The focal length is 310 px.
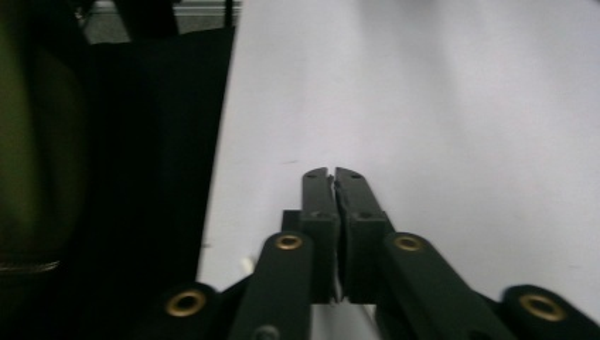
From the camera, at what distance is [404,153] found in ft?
0.36

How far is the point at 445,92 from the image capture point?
12.5 cm

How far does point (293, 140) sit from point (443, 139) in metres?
0.06

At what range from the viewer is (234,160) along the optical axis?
12.3 cm

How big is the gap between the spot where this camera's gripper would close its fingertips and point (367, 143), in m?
0.02

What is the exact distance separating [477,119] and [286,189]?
3.08 inches

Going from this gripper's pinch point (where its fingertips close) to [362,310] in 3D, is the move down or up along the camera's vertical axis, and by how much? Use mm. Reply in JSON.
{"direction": "down", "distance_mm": 34}

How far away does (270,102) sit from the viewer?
125 millimetres

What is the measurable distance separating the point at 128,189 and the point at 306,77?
0.11 meters

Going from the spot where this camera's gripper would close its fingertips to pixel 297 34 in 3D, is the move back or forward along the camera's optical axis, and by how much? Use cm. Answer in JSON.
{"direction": "forward", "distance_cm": 3.7}

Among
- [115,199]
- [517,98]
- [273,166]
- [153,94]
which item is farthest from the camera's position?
[153,94]

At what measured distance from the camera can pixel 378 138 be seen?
4.48 inches

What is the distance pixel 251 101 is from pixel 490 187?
3.72 inches

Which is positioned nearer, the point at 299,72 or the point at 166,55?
the point at 299,72

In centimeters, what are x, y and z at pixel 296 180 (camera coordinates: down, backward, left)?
(0.4, -10.6, 0.1)

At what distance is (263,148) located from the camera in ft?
0.38

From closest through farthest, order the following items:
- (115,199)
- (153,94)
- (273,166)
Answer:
(273,166)
(115,199)
(153,94)

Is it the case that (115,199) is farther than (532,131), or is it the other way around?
(115,199)

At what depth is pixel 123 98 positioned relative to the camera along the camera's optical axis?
0.596 ft

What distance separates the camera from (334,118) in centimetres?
11.9

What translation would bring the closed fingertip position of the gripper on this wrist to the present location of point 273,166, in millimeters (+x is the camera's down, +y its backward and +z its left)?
(-8, 3, 18)

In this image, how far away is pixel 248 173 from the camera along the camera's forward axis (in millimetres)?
110

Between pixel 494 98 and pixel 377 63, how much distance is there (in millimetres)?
53

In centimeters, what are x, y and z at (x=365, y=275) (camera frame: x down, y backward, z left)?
(2.4, -7.1, -1.5)

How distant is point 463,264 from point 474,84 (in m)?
0.08

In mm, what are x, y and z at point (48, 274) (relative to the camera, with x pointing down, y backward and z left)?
(44, -130, 106)

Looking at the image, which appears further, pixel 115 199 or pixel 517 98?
pixel 115 199
